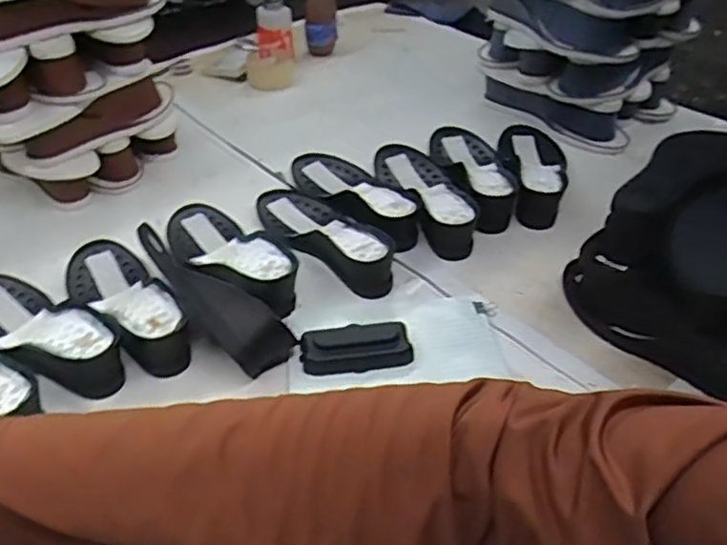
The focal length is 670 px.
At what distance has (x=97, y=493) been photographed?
0.909 feet

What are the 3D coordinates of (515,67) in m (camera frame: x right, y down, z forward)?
(0.233, -0.316, 1.043)

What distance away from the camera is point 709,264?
561 mm

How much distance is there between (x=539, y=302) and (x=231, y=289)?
34.3cm

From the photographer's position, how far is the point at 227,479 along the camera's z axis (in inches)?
11.37

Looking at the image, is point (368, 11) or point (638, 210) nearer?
point (638, 210)

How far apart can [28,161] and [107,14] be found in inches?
8.54

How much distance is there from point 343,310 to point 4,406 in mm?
354

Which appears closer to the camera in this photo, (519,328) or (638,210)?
(638,210)

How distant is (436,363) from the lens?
66.6cm

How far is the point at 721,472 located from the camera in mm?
250

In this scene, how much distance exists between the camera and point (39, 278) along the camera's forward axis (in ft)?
2.478

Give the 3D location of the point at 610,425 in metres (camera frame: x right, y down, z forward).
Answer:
(0.103, 0.064, 0.285)

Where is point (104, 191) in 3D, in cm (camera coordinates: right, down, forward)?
(-36.6, -11.4, 92.5)

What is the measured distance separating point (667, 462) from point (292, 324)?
0.495 meters

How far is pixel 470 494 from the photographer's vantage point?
0.990 ft

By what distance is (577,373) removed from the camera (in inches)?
26.09

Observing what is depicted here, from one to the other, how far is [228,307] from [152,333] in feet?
0.255

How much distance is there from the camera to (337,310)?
29.57 inches

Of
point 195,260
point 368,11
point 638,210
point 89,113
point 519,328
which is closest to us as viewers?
point 638,210

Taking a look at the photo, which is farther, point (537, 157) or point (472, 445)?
point (537, 157)

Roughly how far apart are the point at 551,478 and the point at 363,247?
48.6cm

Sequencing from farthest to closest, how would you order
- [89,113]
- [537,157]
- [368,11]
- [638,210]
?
[368,11] → [537,157] → [89,113] → [638,210]
